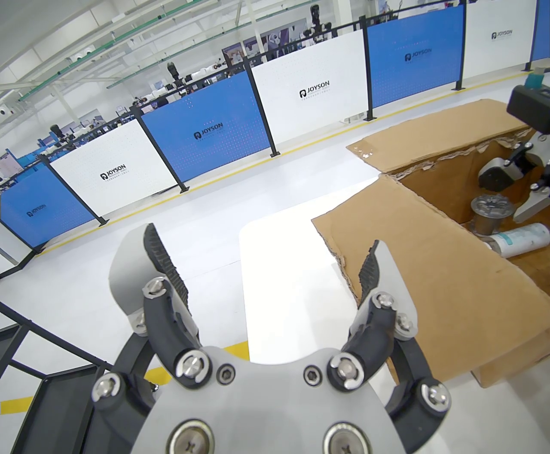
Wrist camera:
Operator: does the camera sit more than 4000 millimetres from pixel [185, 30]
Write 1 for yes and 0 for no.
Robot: 1
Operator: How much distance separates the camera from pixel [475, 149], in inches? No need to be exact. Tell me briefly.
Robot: The depth of pixel [475, 149] is 11 inches.
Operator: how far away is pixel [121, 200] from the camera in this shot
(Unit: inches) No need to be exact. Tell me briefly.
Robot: Pixel [121, 200] is at a depth of 110 inches.
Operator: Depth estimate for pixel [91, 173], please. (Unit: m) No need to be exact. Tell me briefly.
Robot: The camera is separated from pixel [91, 173] by 2.52 metres.
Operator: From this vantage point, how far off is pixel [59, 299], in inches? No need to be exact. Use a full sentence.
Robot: From where the picture was taken, pixel [59, 299] is about 71 inches away.
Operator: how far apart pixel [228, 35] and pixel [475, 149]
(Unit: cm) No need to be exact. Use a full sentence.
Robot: Taking depth into account, pixel [228, 35] and pixel [475, 149] are 790 centimetres apart.
